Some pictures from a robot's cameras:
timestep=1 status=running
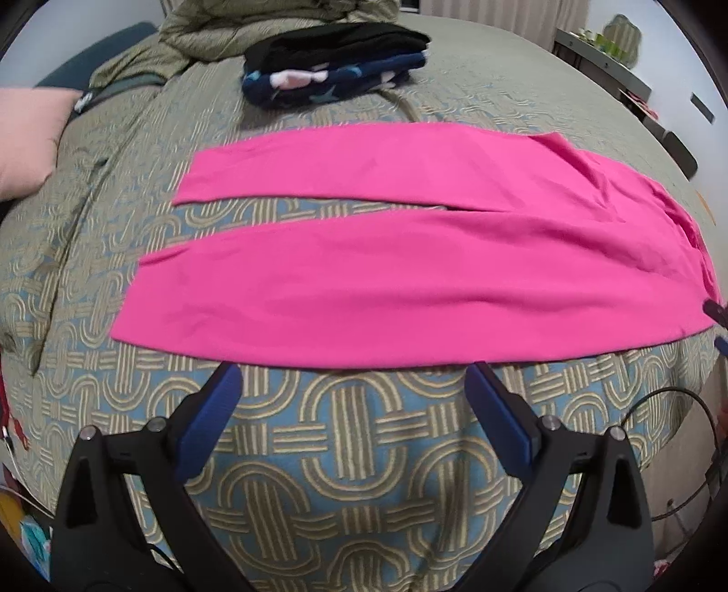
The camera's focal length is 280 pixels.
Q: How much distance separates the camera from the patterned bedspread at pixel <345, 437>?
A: Somewhere near 15.0 centimetres.
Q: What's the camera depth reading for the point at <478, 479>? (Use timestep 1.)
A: 13.1 centimetres.
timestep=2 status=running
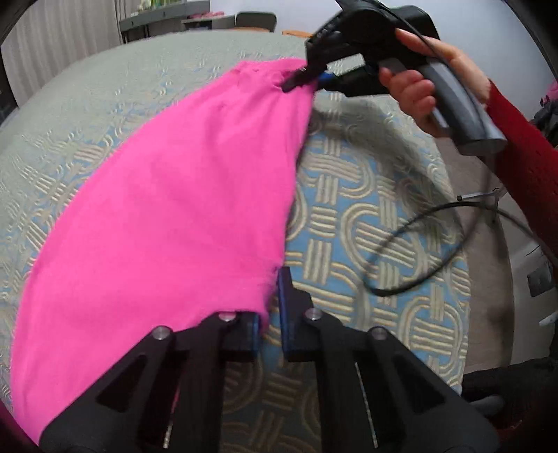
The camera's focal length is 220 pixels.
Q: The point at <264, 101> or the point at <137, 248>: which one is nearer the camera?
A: The point at <137, 248> is nearer.
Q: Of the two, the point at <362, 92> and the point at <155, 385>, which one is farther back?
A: I'd go with the point at <362, 92>.
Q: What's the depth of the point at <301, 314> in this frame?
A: 8.4 centimetres or so.
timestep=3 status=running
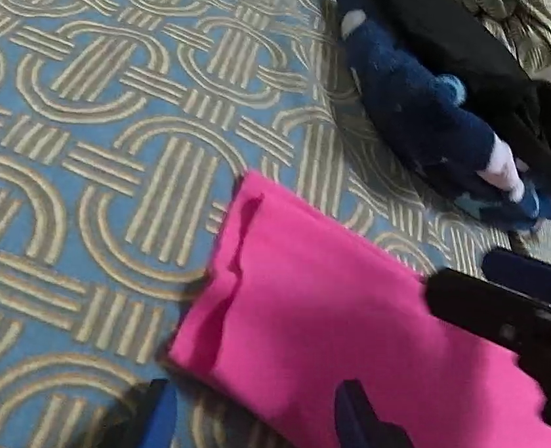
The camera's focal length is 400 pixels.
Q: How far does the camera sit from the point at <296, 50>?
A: It's roughly 26.8 centimetres from the lens.
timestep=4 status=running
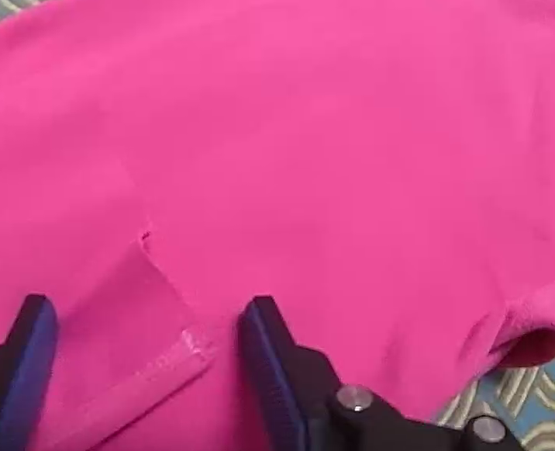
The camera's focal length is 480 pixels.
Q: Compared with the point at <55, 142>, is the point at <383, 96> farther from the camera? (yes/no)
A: Yes
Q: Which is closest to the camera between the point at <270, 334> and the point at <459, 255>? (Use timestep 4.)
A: Closer: the point at <270, 334>
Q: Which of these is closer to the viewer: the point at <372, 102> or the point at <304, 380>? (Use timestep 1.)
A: The closer one is the point at <304, 380>.
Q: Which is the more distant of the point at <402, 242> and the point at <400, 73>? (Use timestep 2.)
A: Looks like the point at <402, 242>.
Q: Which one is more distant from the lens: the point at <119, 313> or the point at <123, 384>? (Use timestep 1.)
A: The point at <119, 313> is the farther one.
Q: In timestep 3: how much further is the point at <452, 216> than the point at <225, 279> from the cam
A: It's 12.8 centimetres deeper.
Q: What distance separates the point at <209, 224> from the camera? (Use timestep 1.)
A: The camera is 24.8 centimetres from the point at <209, 224>.
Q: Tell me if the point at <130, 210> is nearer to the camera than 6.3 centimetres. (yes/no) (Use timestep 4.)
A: No
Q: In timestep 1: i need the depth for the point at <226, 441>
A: It's about 14.9 centimetres away.
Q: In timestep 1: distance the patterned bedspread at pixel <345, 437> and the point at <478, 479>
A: I get 8.9 centimetres.
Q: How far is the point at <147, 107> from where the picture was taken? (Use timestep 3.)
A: About 17.2 centimetres from the camera.
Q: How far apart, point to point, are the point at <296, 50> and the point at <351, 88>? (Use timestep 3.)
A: About 4.7 centimetres.
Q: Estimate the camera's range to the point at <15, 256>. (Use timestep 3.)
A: Around 11.0 centimetres.
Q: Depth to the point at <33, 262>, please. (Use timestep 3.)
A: 11.3 centimetres or so.
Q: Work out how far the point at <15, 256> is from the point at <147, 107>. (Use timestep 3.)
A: Around 9.2 centimetres.
